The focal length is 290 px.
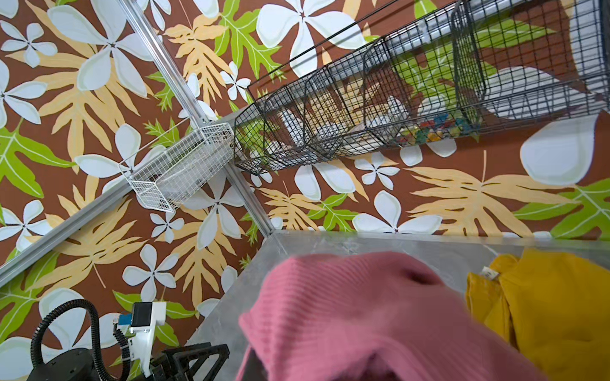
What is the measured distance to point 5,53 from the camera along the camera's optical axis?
1.776 feet

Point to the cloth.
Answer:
[376, 329]

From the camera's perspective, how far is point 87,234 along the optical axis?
0.636m

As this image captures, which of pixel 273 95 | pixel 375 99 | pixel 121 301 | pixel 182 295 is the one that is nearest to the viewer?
pixel 375 99

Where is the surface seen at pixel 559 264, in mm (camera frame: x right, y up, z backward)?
(254, -70, -317)

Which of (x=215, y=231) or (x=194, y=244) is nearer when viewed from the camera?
(x=194, y=244)

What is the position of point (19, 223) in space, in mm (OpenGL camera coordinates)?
(-607, -65, -545)

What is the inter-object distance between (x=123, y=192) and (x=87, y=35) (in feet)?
1.265

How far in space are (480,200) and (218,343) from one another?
646mm

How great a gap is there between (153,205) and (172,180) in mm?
99

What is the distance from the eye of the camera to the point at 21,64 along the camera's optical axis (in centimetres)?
56.2

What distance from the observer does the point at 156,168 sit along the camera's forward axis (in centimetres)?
74.5

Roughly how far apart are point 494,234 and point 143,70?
934 mm

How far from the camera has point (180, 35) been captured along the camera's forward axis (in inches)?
28.35

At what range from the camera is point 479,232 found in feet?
2.032

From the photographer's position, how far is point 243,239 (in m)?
0.985

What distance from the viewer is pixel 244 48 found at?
63.9 centimetres

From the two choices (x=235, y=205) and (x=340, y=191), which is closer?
(x=340, y=191)
